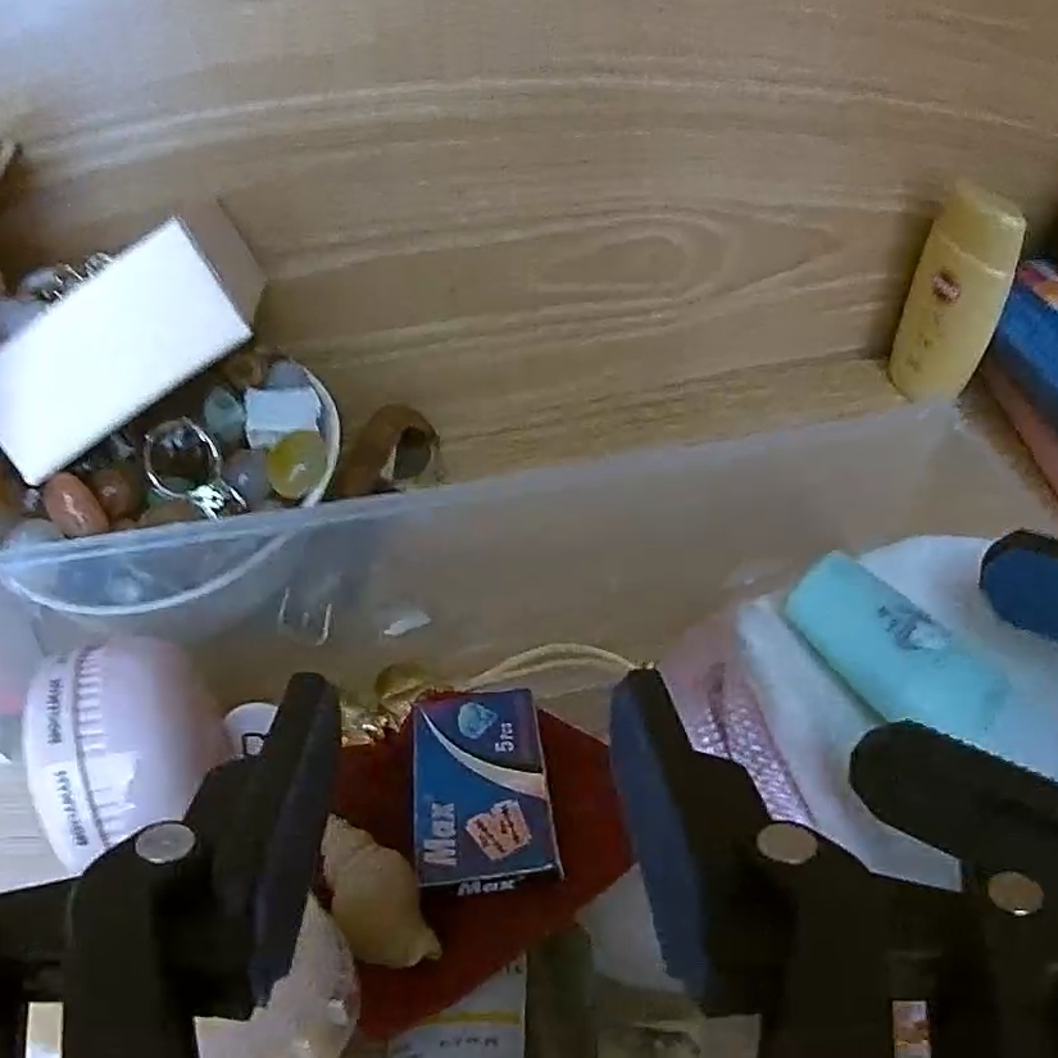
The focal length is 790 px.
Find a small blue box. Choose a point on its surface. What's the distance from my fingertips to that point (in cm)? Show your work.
Where the fingertips would meet: pixel (478, 701), depth ≈ 13.1 cm
Small blue box: pixel (482, 797), depth ≈ 14.8 cm
Forward = object depth - fingertip depth = 14.8 - 13.1 = 1.7 cm
Right of the fingertips ≈ 0.1 cm
Down from the fingertips ≈ 2.5 cm
Distance = √(forward² + right² + down²) = √(1.7² + 0.1² + 2.5²) = 3.0 cm
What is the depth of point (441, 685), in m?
0.219
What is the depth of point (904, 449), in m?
0.198
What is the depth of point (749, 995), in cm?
6.7
